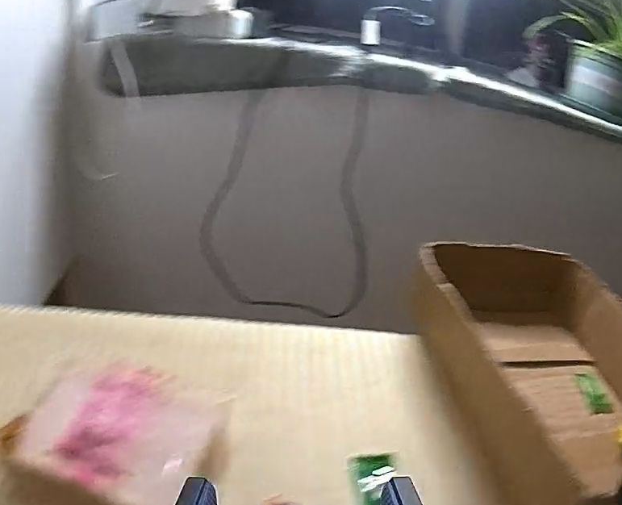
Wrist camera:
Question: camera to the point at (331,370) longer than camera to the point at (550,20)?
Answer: nope

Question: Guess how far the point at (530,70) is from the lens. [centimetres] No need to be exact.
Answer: 120

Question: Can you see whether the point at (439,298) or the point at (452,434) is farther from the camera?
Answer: point at (439,298)

